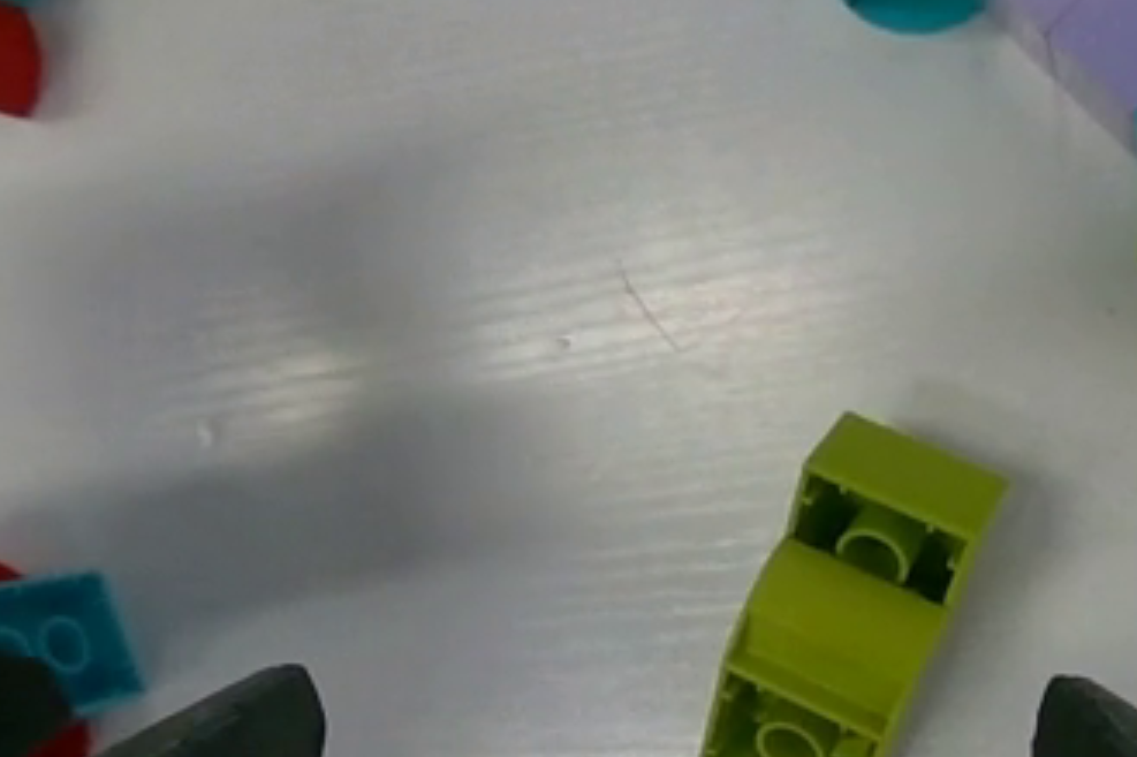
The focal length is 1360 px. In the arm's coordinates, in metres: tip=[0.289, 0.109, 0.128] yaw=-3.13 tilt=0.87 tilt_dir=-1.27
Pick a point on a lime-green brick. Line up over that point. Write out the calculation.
Lime-green brick: at (848, 623)
Going straight down, the gripper lands at: (850, 621)
Gap right in the image ≈ -0.001 m
Gap up in the image ≈ 0.000 m
Image right, in the arm's axes = (cos(yaw), sin(yaw)) = (cos(-3.13), sin(-3.13)) = (-1.000, -0.012)
Image up, in the arm's axes = (-sin(yaw), cos(yaw)) = (0.012, -1.000)
Move = gap right * image right + gap up * image up = -0.001 * (-1.000, -0.012) + 0.000 * (0.012, -1.000) = (0.001, 0.000) m
Goal = tip + move = (0.289, 0.109) + (0.001, 0.000) = (0.290, 0.109) m
Distance to move = sqrt(0.001^2 + 0.000^2) = 0.001 m
Lined up before the move (within 0.02 m)? 0.001 < 0.02, so yes
